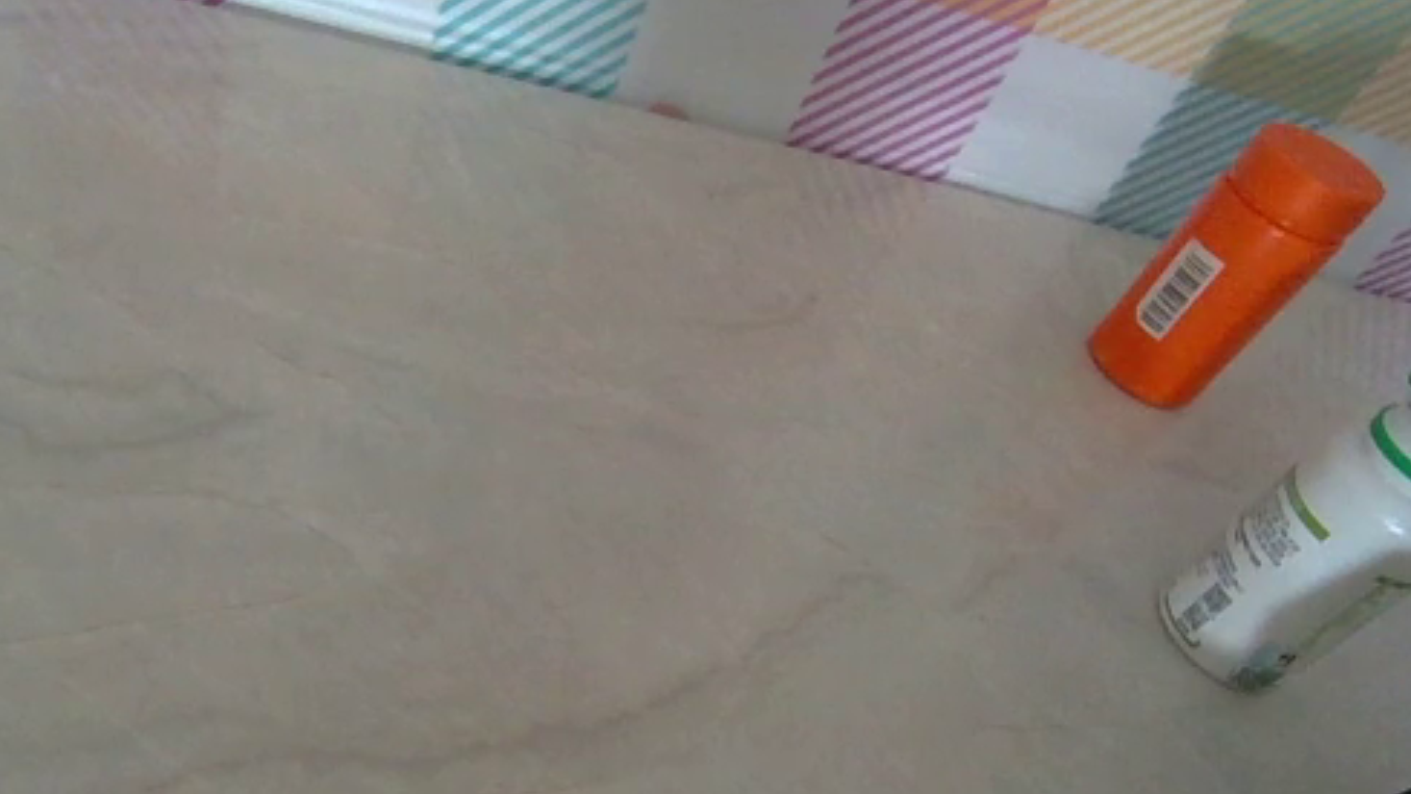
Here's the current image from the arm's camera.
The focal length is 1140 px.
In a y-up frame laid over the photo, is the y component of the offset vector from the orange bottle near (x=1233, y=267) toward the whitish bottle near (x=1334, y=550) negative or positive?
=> negative
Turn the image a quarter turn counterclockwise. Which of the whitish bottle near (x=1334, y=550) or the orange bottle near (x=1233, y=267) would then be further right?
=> the whitish bottle
